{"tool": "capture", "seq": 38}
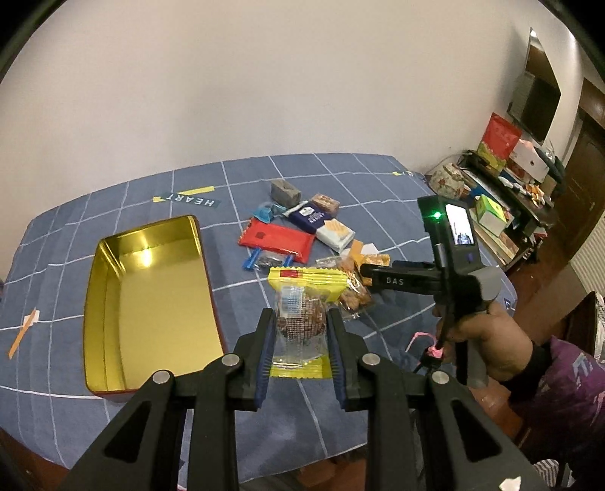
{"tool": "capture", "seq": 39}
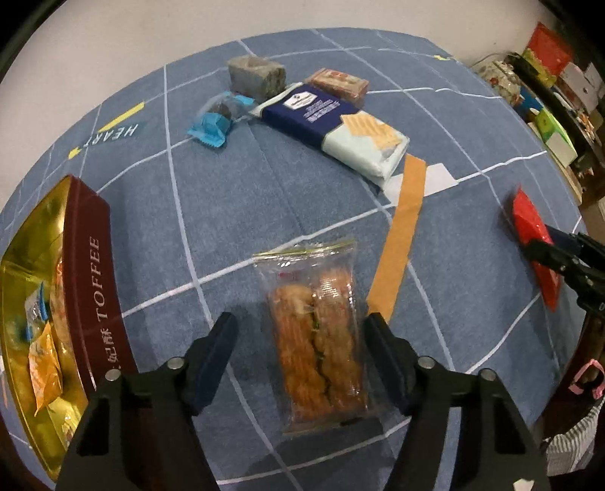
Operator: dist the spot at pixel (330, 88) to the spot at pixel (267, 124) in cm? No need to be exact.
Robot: 6 cm
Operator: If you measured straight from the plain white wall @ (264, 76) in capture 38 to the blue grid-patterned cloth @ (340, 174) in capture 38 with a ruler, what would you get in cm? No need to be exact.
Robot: 31 cm
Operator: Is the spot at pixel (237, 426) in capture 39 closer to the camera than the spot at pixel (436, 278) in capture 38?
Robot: yes
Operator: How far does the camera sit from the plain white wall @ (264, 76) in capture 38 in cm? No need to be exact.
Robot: 40 cm
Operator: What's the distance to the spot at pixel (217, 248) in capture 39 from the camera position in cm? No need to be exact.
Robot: 13 cm
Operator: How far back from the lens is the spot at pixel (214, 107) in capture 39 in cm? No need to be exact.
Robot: 15 cm
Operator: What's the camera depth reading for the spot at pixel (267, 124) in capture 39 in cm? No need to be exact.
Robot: 17 cm
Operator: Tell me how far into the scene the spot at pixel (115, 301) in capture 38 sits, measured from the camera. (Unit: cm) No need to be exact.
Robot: 25 cm
